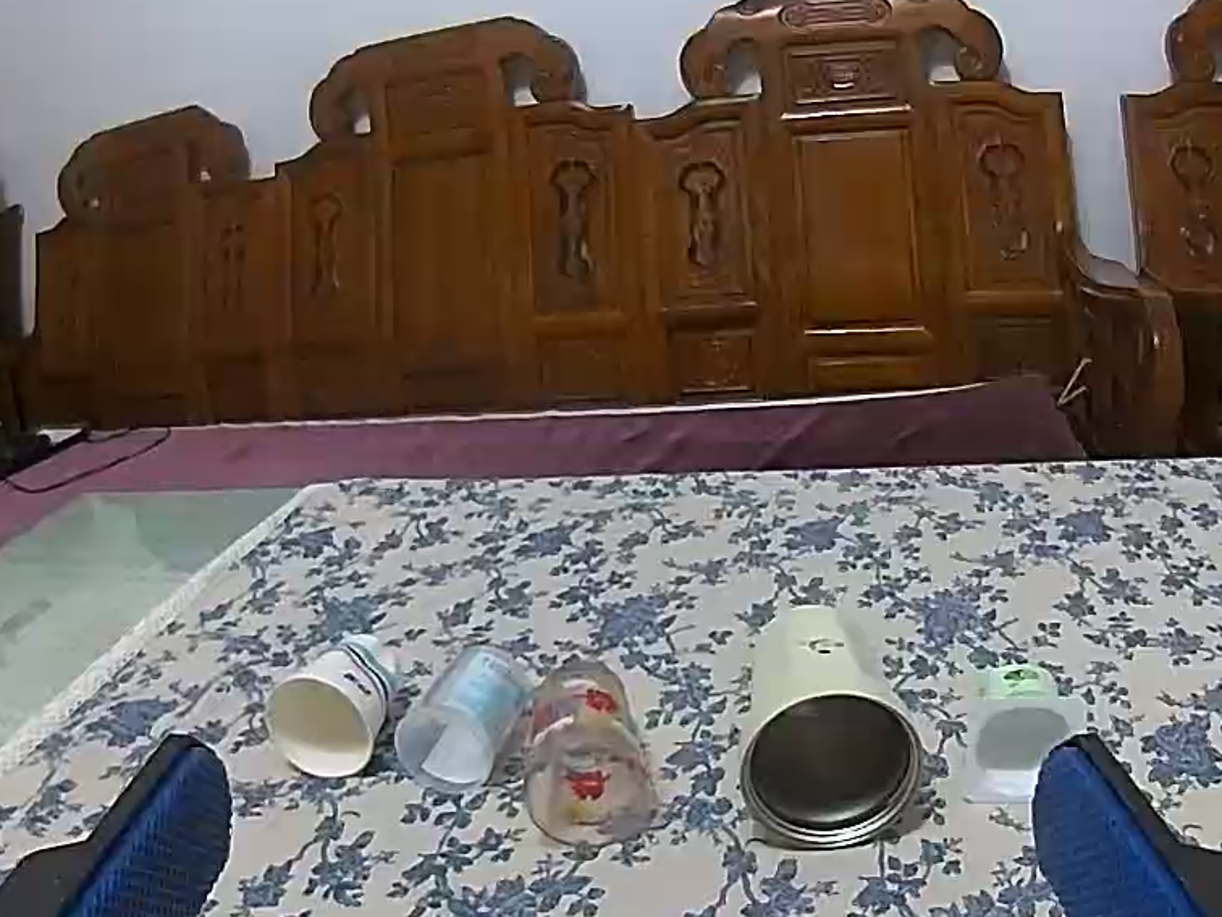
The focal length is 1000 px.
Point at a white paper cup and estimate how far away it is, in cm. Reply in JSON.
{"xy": [327, 712], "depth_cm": 56.9}
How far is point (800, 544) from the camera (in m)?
0.811
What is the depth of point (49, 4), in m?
1.809
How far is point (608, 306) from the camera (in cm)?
164.4
